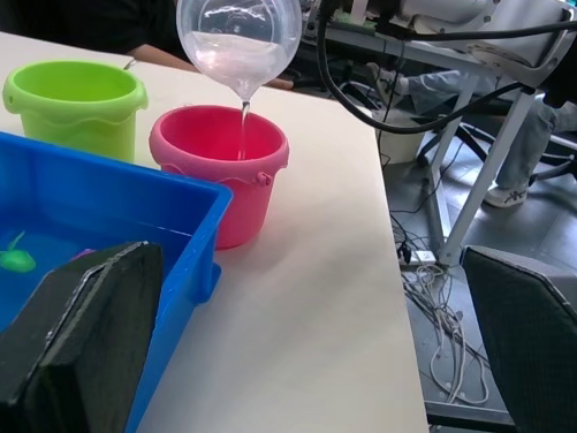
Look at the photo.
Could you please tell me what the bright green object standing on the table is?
It is a small green bucket.

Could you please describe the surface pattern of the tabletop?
Plain, with no obvious pattern

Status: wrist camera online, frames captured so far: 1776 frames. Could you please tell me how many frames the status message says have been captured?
The status message says 1776 frames have been captured.

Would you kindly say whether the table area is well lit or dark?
Well lit

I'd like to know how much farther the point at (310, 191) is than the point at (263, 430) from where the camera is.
Close to 22.5 centimeters.

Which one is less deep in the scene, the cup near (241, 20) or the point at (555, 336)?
Closer: the point at (555, 336)

